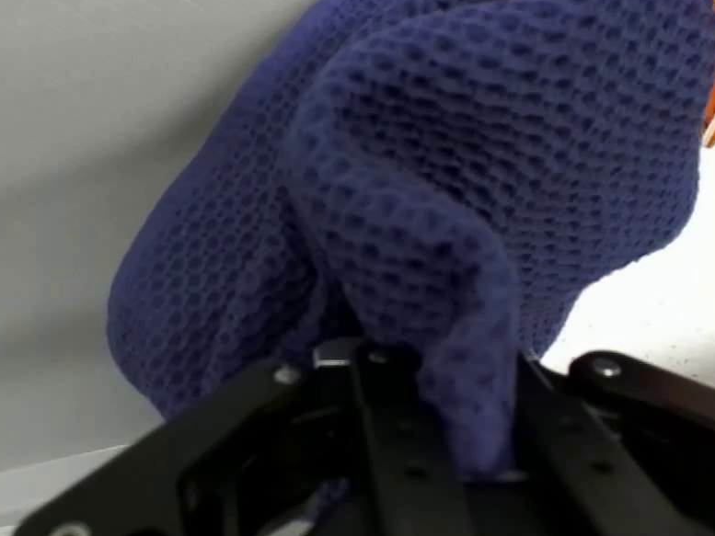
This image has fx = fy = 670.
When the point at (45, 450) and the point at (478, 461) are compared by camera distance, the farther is the point at (45, 450).
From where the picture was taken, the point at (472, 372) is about 111 millimeters away.
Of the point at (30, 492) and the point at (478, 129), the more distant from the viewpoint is the point at (30, 492).
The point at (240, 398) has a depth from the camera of 111 millimeters.
